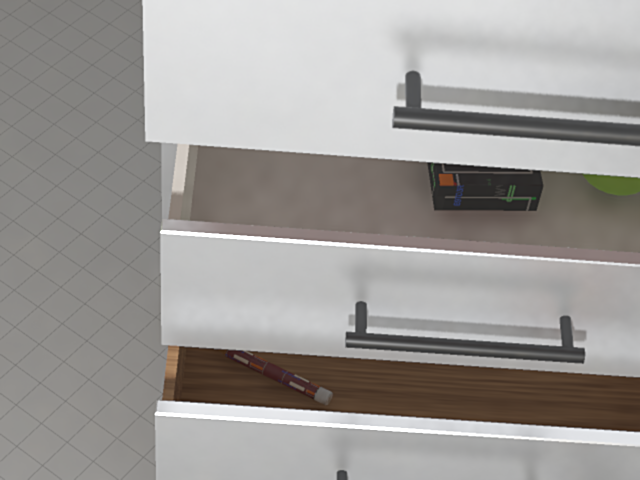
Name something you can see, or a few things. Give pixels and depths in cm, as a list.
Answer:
- marker [279, 375]: 119.7 cm

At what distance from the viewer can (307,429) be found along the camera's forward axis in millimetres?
1043

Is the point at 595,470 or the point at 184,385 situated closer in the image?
the point at 595,470

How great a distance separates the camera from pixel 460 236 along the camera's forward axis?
113.5 centimetres

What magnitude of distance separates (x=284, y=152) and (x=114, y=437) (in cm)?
26.2

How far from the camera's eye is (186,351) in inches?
47.95

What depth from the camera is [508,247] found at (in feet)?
3.185

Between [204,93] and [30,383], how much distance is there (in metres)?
0.512

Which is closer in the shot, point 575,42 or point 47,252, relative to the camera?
point 575,42

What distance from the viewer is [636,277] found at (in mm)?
978

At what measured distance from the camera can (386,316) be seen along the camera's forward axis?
3.340ft

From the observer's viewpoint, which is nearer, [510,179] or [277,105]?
[277,105]

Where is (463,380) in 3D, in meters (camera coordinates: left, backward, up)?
(-0.117, -1.220, -0.115)

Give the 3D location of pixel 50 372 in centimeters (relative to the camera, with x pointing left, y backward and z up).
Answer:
(21.9, -121.4, -10.8)

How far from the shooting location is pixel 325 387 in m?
1.205

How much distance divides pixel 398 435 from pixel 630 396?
26.7 centimetres

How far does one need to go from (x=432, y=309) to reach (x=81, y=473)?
32.7cm

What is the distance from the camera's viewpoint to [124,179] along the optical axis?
1.356 m
